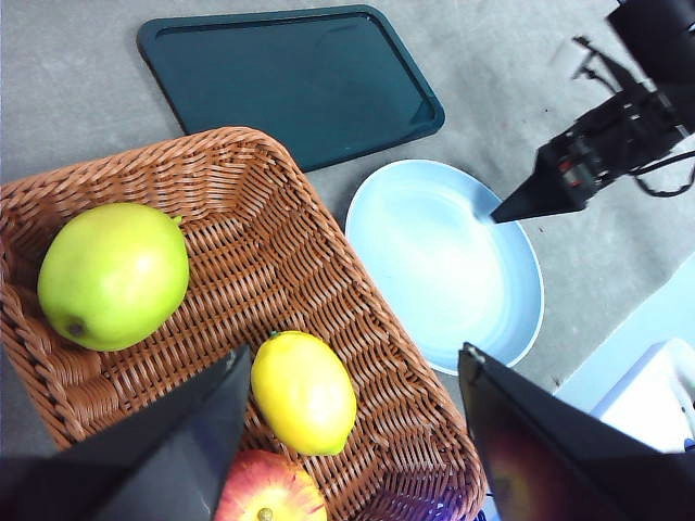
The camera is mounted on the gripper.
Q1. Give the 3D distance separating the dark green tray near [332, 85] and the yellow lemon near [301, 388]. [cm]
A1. 31.4

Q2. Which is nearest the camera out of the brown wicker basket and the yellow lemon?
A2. yellow lemon

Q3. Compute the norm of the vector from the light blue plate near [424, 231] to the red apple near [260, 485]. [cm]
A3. 27.4

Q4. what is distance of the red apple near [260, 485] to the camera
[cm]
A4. 25.0

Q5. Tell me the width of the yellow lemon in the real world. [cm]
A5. 5.5

